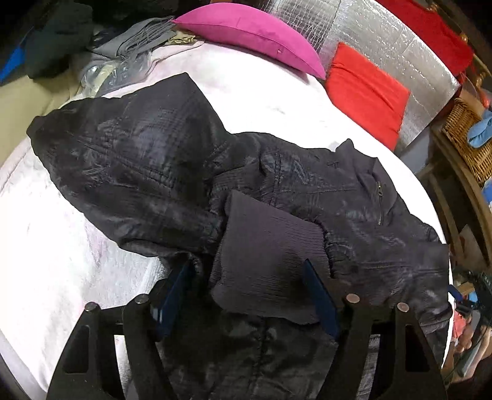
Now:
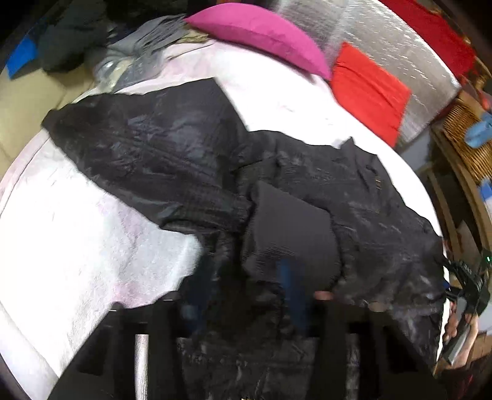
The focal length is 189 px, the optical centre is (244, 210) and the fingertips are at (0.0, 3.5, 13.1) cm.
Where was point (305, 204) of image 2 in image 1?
[289, 217]
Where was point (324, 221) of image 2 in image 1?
[313, 238]
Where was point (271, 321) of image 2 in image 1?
[250, 358]
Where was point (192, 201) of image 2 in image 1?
[151, 217]
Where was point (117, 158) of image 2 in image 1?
[88, 167]
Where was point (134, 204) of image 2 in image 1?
[93, 220]
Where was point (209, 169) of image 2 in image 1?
[171, 178]
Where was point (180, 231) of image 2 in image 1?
[140, 253]
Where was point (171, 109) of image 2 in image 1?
[138, 111]
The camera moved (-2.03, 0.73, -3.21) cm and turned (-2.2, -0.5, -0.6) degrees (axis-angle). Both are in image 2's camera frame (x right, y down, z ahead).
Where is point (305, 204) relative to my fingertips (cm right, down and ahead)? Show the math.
Same point in image 1: (289, 217)
Lens distortion: too large to triangulate
Depth ≈ 17.0 cm
Right of the camera ≈ 5.7 cm
Down from the camera ≈ -0.6 cm
Offset = (right, down, depth) − fingertips = (5.7, -0.6, 17.0) − (0.0, 3.5, 13.1) = (5.7, -4.1, 3.9) cm
Between the fingers? no
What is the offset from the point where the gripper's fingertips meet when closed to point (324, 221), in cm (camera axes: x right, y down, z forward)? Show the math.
Same point in image 1: (313, 238)
Lens distortion: too large to triangulate
Depth ≈ 16.3 cm
Right of the camera ≈ 7.3 cm
Down from the camera ≈ 1.0 cm
Offset = (right, down, depth) − fingertips = (7.3, 1.0, 16.3) − (0.0, 3.5, 13.1) = (7.3, -2.5, 3.2) cm
Between the fingers? no
